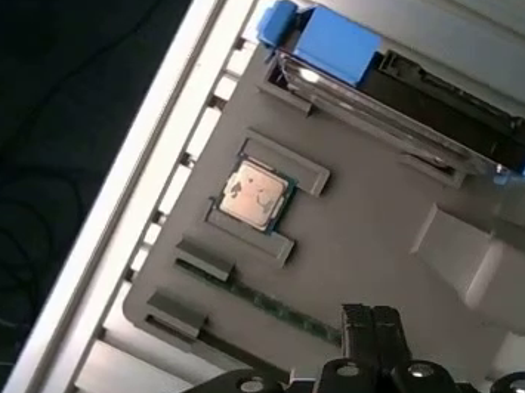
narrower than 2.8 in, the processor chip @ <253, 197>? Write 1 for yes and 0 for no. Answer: 1
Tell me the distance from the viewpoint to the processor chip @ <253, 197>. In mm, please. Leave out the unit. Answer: 345
